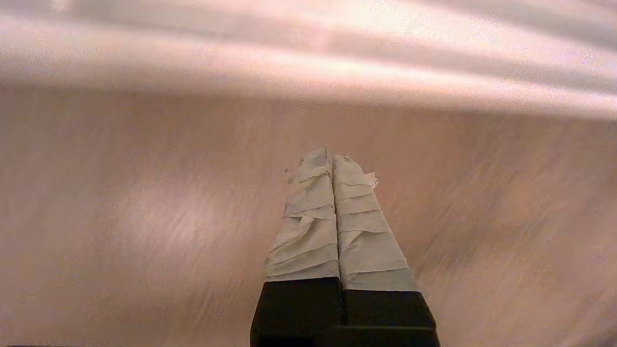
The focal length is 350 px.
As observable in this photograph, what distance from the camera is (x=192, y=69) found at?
0.860 ft

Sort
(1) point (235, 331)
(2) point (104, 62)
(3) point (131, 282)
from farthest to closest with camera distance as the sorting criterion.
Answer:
1. (1) point (235, 331)
2. (3) point (131, 282)
3. (2) point (104, 62)

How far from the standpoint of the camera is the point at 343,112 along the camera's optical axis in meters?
0.350

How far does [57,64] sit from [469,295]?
76.8cm

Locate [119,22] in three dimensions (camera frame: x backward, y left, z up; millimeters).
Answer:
(-220, 121, 96)

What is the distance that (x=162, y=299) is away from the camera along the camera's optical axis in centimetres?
35.1

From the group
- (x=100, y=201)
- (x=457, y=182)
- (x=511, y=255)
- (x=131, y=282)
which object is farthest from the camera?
(x=511, y=255)

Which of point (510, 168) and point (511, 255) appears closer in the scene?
point (510, 168)

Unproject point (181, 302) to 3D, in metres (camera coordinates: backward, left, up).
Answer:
(-0.365, 0.135, -0.137)

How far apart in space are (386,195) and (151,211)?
27.4 cm

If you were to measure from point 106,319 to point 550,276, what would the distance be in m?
0.815

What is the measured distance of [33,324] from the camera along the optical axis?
0.296 meters

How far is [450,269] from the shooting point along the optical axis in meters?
0.626

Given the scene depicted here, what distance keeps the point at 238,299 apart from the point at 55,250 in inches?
7.71

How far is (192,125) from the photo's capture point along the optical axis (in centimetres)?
28.3

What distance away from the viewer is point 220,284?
0.380 meters

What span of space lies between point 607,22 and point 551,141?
9.21 inches

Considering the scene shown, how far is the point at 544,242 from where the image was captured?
729 mm

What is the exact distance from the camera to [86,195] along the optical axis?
0.878 ft

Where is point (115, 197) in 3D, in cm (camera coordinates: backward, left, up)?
(-28.0, 15.7, -2.0)

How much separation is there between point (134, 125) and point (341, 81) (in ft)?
0.591

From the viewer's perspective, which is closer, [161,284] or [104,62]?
[104,62]
